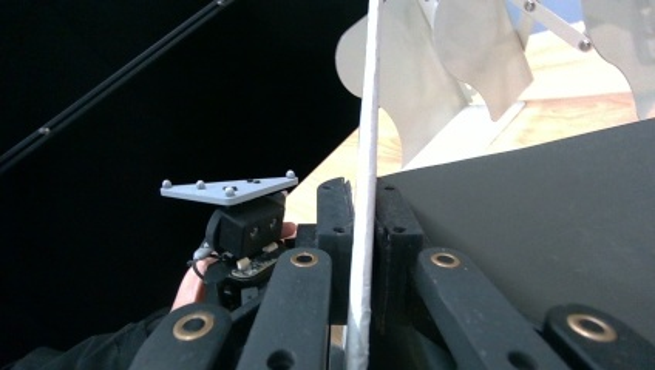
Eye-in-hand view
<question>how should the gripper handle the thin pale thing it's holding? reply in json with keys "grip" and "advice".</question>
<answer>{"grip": "pinch the flat faces between the fingers", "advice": "keep the grip steady and gentle so it doesn't bend or slip"}</answer>
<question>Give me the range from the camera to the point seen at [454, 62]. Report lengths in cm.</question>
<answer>30.4</answer>
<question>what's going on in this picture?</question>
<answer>a black gripper is holding a thin, pale, flat item edge-on, with a hand-worn device carrying a marker plate to the left and pale curved panels behind.</answer>
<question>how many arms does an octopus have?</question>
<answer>an octopus has eight arms.</answer>
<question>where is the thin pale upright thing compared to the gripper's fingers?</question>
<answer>between the two fingers</answer>
